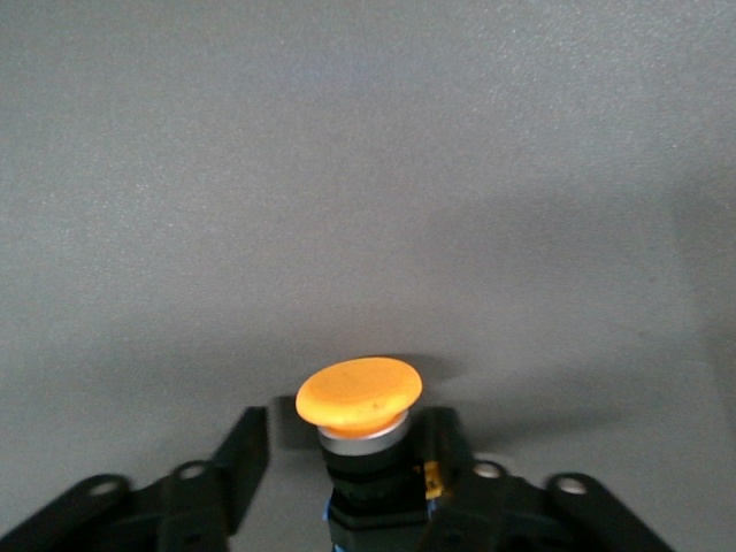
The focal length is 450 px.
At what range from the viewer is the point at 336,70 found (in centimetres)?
14.5

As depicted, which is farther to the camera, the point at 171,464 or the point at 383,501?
the point at 171,464

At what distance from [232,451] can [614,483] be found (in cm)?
13.5

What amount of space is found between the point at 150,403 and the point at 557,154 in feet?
0.557

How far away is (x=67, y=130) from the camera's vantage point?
0.153 metres

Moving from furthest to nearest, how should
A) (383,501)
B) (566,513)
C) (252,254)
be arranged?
(252,254) > (383,501) > (566,513)

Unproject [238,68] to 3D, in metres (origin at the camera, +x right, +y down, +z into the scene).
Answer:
(-0.044, -0.069, 0.147)

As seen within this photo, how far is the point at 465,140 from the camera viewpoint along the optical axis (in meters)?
0.146

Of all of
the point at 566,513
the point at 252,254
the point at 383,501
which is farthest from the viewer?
the point at 252,254

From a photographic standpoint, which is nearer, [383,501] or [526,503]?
[526,503]

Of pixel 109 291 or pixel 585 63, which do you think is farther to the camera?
pixel 109 291

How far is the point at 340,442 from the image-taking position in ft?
0.430

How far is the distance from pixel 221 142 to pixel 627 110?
0.438 ft

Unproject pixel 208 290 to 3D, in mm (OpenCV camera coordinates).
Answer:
(-58, 5, 158)

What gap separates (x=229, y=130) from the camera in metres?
0.150

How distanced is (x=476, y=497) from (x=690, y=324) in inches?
4.07

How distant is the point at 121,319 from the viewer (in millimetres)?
162

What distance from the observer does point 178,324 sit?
0.161 meters

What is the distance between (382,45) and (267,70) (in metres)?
0.039

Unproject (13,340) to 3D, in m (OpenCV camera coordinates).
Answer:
(-0.135, 0.024, 0.166)

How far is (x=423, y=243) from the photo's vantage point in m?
0.151

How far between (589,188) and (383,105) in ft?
0.239

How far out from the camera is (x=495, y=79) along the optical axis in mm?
142
